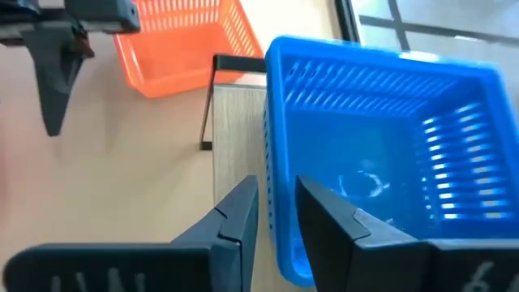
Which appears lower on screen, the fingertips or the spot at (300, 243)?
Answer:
The spot at (300, 243) is lower in the 2D image.
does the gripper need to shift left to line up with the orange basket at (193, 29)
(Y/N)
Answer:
Y
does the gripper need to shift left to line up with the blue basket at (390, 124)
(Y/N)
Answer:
N
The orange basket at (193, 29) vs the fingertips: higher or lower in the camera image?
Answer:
The orange basket at (193, 29) is higher in the camera image.
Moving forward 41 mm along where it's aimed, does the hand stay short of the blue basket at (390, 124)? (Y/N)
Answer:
Y
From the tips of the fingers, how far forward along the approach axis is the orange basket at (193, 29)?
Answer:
Roughly 29.5 cm ahead of the tips.
